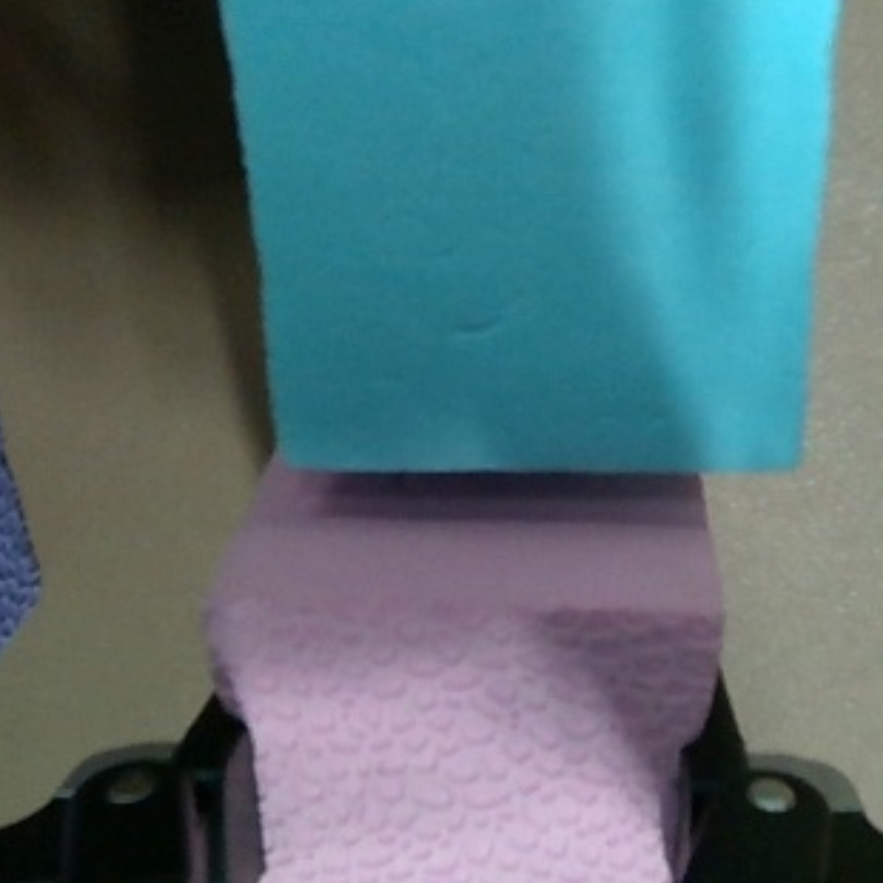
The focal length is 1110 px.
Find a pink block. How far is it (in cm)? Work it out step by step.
Pixel: (468, 665)
Edge pixels: (249, 723), (699, 723)
Span in the image = 699 - 249 = 450 px
Real span: about 5.3 cm
Distance = focal length * real span / span in the image = 1110 * 5.3 / 450 = 13.1 cm
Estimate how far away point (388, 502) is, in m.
0.138
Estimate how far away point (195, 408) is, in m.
0.193
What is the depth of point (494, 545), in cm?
13.2
